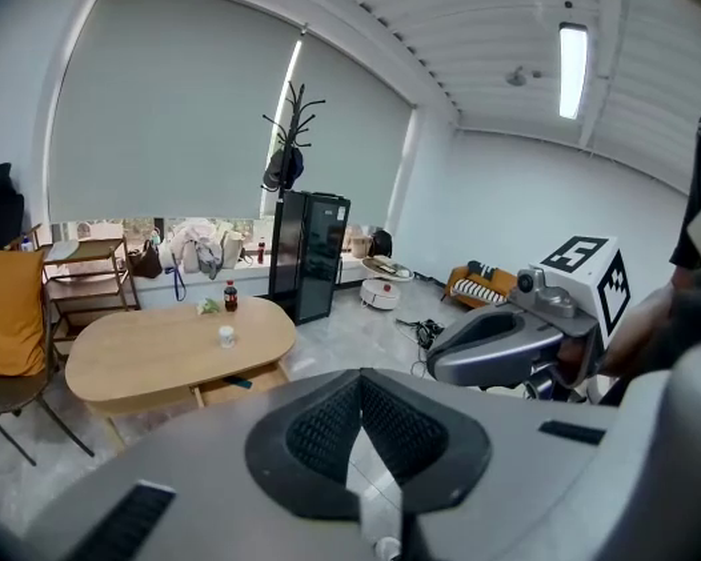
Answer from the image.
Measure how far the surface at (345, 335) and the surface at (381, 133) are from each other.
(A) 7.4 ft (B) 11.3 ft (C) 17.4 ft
A
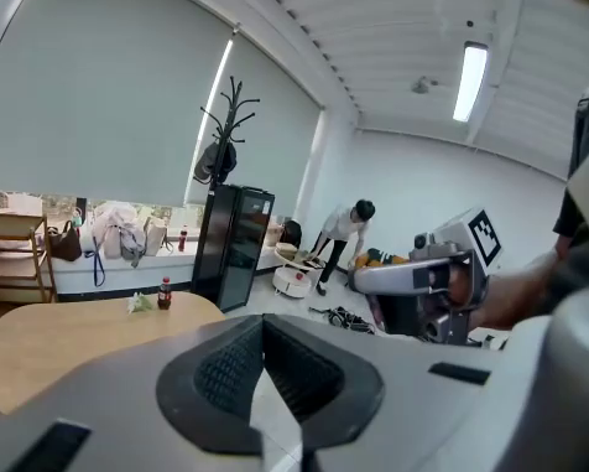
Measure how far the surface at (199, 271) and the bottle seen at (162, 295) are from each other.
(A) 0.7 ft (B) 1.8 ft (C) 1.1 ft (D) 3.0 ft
B
